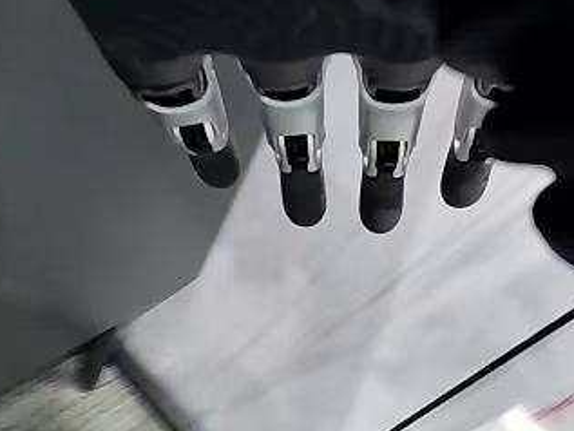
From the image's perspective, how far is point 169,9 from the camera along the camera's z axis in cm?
7.6

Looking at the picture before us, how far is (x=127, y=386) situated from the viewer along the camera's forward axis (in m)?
0.656

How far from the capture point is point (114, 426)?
2.095 feet

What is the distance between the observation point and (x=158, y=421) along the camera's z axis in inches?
24.88

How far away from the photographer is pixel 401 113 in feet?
0.479

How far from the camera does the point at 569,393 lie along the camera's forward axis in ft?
0.978

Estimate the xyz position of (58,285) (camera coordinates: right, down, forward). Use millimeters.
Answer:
(-120, 39, 320)

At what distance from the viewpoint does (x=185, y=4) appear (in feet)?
0.243

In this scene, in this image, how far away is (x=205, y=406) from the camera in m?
0.560

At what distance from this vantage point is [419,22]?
6.0cm
